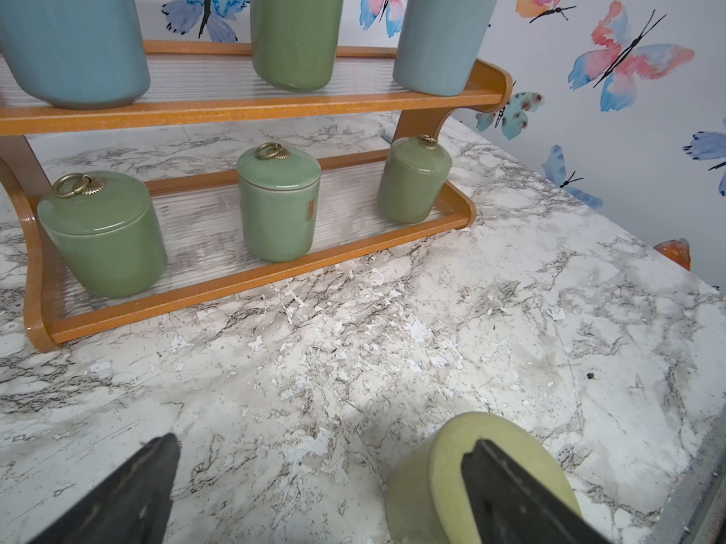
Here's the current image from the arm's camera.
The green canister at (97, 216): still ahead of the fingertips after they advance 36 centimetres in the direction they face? No
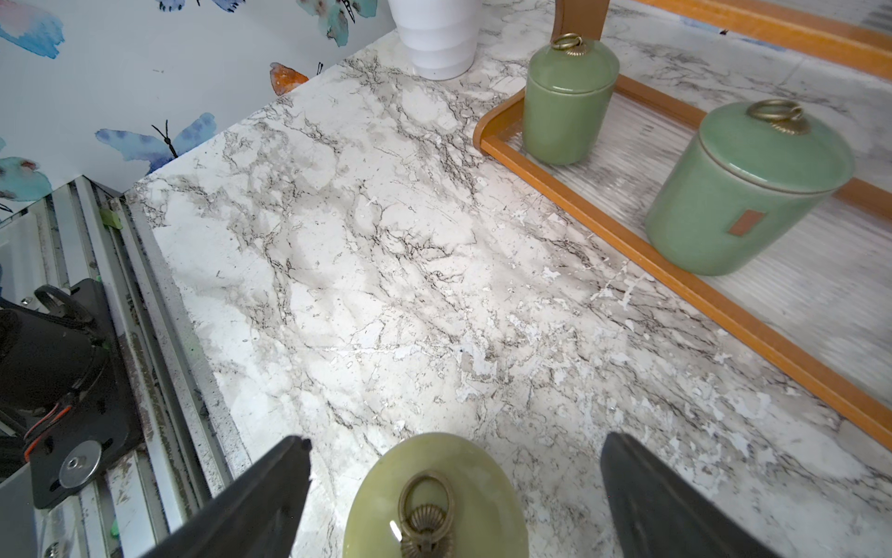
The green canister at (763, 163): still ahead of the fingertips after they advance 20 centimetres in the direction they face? No
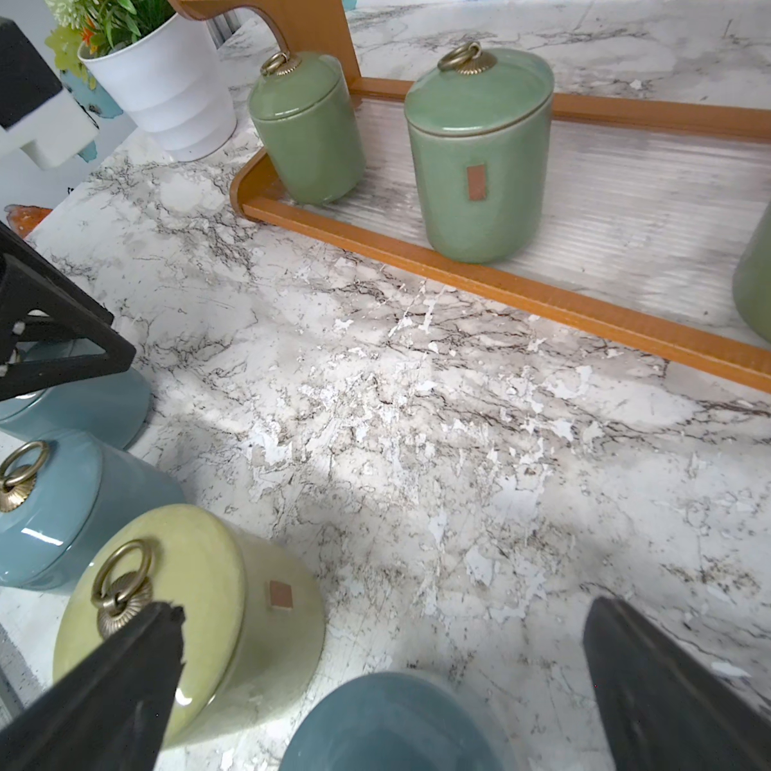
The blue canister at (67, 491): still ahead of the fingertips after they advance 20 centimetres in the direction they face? No
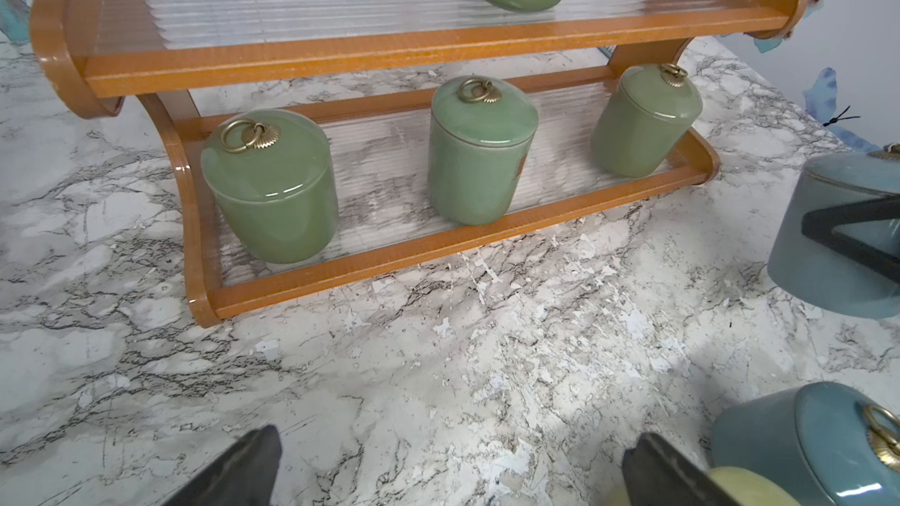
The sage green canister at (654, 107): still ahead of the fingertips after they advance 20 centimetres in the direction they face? Yes
